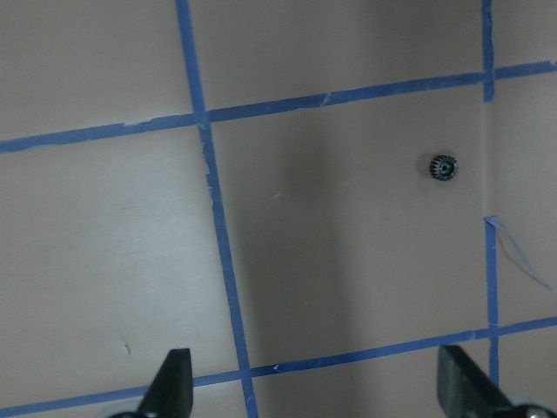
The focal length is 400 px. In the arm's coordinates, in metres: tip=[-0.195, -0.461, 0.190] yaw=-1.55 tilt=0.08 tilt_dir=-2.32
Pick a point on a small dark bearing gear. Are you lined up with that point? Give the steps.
Small dark bearing gear: pixel (444, 167)
Spot straight below the gripper: (282, 236)
Error right in the image: about 0.141 m
Error up in the image: about 0.058 m
Image right, in the arm's axes = (cos(yaw), sin(yaw)) = (cos(-1.55), sin(-1.55)) = (0.021, -1.000)
Image up, in the arm's axes = (-sin(yaw), cos(yaw)) = (1.000, 0.021)
Move = error right * image right + error up * image up = 0.141 * (0.021, -1.000) + 0.058 * (1.000, 0.021) = (0.061, -0.140) m
Goal = tip + move = (-0.195, -0.461) + (0.061, -0.140) = (-0.134, -0.601) m
Length of the move = sqrt(0.061^2 + (-0.140)^2) = 0.153 m
Lined up (within 0.02 m)? 0.153 >= 0.02, so no
